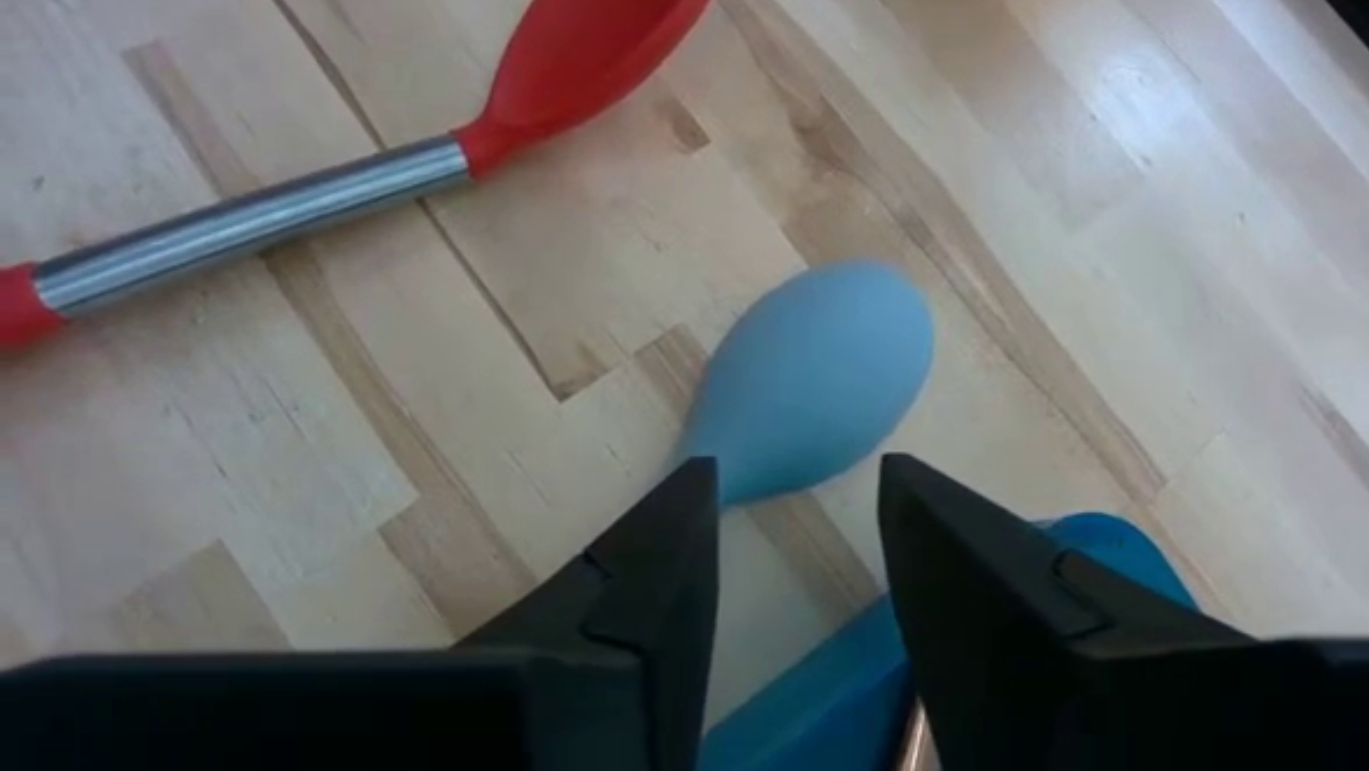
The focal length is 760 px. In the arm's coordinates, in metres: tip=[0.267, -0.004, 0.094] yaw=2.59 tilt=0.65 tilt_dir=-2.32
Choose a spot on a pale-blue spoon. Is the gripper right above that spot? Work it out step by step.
Pale-blue spoon: pixel (804, 394)
Spot straight below the gripper: (722, 538)
Gap right in the picture ≈ 0.022 m
Gap up in the picture ≈ 0.039 m
Picture right, in the arm's axes = (cos(yaw), sin(yaw)) = (cos(2.59), sin(2.59)) = (-0.852, 0.524)
Picture up, in the arm's axes = (-sin(yaw), cos(yaw)) = (-0.524, -0.852)
Move = gap right × picture right + gap up × picture up = 0.022 × (-0.852, 0.524) + 0.039 × (-0.524, -0.852) = (-0.039, -0.022) m
New position = tip + move = (0.267, -0.004) + (-0.039, -0.022) = (0.228, -0.026) m
Length of the move = √((-0.039)² + (-0.022)²) = 0.045 m
Lined up (within 0.02 m)? 0.045 ≥ 0.02, so no
